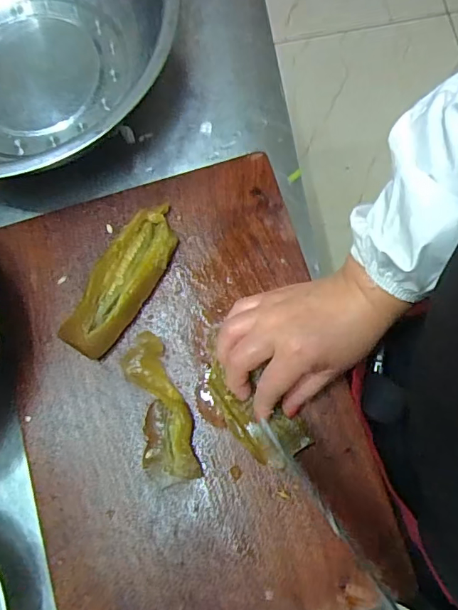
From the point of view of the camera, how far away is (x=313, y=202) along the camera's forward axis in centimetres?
136.9

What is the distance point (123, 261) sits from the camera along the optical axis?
425 mm

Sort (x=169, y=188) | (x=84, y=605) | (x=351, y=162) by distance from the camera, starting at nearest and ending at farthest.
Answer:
(x=84, y=605), (x=169, y=188), (x=351, y=162)

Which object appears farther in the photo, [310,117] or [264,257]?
[310,117]

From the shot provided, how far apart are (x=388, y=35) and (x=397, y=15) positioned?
6.9 centimetres

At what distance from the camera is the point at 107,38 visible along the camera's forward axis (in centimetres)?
52.4

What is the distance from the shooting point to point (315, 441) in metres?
0.397

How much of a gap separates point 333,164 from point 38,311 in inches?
44.53

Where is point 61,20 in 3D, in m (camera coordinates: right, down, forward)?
(-0.185, -0.314, 0.534)

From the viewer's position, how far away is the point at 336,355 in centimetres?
35.1

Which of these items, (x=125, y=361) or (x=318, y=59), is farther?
(x=318, y=59)

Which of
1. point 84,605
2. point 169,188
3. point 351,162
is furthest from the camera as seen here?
point 351,162

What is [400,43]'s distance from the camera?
4.631 ft

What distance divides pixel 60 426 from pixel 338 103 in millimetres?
1280

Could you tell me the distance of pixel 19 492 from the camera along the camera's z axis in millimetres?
427

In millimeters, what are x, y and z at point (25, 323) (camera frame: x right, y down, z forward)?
(-181, 16, 430)

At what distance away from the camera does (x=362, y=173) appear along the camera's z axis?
54.28 inches

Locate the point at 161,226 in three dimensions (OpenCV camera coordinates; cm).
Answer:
(-6.1, -7.1, 43.7)

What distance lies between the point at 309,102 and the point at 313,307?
119.3 centimetres

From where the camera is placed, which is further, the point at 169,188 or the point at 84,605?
the point at 169,188

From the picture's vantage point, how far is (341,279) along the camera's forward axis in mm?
373

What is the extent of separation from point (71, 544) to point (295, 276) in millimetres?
291

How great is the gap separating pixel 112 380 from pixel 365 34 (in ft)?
4.601
